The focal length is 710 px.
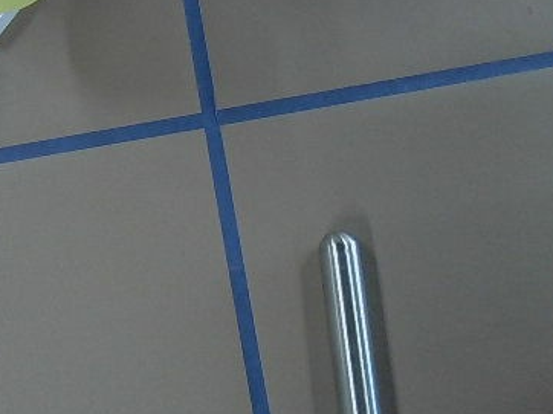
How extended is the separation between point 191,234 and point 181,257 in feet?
0.050

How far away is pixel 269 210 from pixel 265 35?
0.108 metres

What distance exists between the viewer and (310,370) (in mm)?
425

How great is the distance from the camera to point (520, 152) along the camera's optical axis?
444 mm

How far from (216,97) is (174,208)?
7.3 cm

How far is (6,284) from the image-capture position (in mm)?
419

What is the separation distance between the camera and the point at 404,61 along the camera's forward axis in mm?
446

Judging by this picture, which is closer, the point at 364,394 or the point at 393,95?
the point at 364,394

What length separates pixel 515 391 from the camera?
1.414 ft

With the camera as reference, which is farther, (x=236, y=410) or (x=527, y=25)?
(x=527, y=25)

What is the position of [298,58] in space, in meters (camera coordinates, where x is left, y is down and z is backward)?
(-0.013, -0.091, -0.442)

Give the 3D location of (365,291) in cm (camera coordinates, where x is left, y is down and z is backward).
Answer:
(-5.1, 4.9, -41.9)

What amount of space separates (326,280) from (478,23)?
185 millimetres

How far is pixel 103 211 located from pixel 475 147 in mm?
229

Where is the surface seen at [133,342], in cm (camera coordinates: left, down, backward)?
(8.6, 8.2, -42.1)

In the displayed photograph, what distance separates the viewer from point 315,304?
429 millimetres

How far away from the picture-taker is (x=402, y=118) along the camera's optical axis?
443 mm

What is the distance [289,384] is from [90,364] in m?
0.119

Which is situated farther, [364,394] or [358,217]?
[358,217]

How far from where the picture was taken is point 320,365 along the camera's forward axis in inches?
16.76

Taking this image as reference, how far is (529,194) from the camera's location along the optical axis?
442mm
